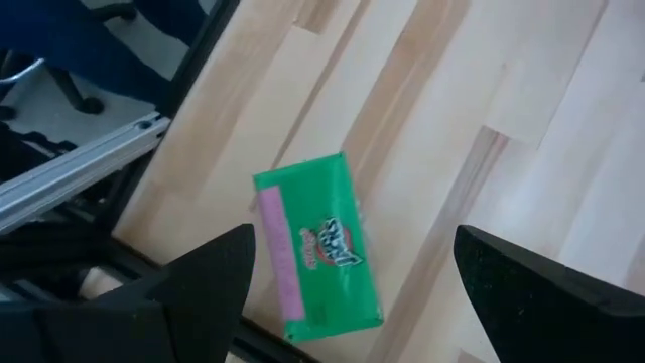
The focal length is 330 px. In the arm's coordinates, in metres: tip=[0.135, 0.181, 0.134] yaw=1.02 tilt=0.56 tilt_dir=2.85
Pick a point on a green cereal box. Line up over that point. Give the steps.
Green cereal box: at (316, 246)
Going straight down, the gripper lands at: (359, 238)
Gap right in the picture ≈ -0.017 m
Gap up in the picture ≈ -0.003 m
Picture right, in the arm's axes = (cos(yaw), sin(yaw)) = (cos(1.02), sin(1.02)) = (0.523, 0.852)
Picture up, in the arm's axes = (-sin(yaw), cos(yaw)) = (-0.852, 0.523)
Move = gap right × picture right + gap up × picture up = -0.017 × (0.523, 0.852) + (-0.003) × (-0.852, 0.523) = (-0.006, -0.016) m
New position = tip + move = (0.135, 0.181) + (-0.006, -0.016) = (0.129, 0.165) m
Length of the move = √((-0.006)² + (-0.016)²) = 0.017 m
Already lined up (within 0.02 m)? 0.017 < 0.02, so yes
